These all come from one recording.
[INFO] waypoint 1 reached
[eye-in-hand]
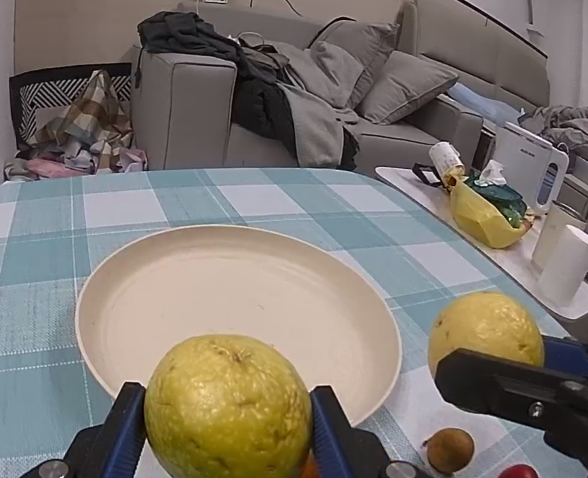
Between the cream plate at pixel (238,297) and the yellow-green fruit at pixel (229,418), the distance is 0.7 feet.
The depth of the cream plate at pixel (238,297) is 1.0 feet.
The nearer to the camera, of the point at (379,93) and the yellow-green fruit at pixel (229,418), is the yellow-green fruit at pixel (229,418).
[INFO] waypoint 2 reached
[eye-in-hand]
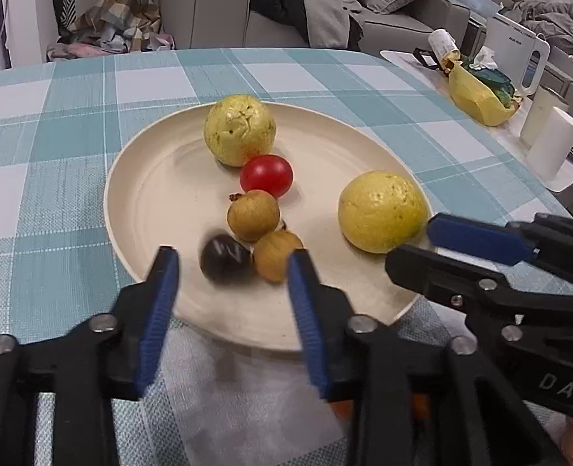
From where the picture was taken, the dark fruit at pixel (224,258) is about 0.6 feet away.
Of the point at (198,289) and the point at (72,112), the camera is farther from the point at (72,112).
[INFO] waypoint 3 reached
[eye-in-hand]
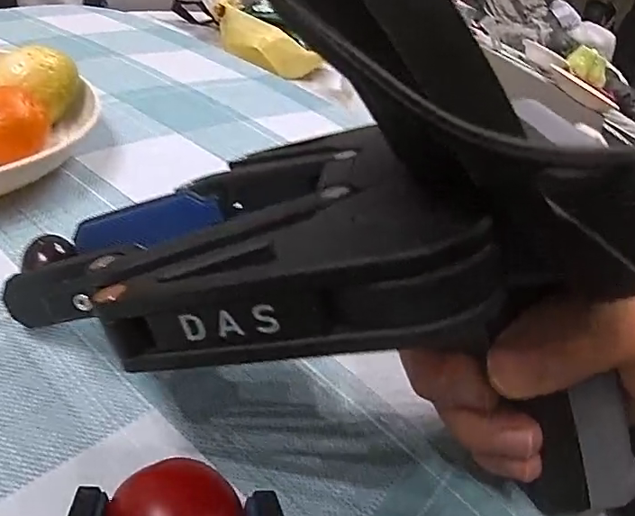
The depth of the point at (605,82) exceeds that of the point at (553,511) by 4.4 feet.
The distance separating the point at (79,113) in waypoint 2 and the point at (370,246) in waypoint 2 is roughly 1.0 feet.
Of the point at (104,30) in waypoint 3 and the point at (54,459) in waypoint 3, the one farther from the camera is the point at (104,30) in waypoint 3.
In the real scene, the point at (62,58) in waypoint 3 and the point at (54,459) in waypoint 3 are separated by 0.9 feet, point to point.
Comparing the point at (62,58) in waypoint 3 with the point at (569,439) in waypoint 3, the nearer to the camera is the point at (569,439) in waypoint 3.
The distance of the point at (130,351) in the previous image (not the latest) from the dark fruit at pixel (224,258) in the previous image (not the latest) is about 0.4 feet.
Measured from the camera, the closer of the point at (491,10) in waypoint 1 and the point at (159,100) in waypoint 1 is the point at (159,100) in waypoint 1.
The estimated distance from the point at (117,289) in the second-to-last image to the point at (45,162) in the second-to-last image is 0.5 feet.
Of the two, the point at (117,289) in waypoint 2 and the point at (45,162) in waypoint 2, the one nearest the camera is the point at (117,289) in waypoint 2.
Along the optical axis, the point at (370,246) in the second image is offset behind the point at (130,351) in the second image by 0.5 feet.
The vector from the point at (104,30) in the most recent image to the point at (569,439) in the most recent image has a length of 2.0 feet.
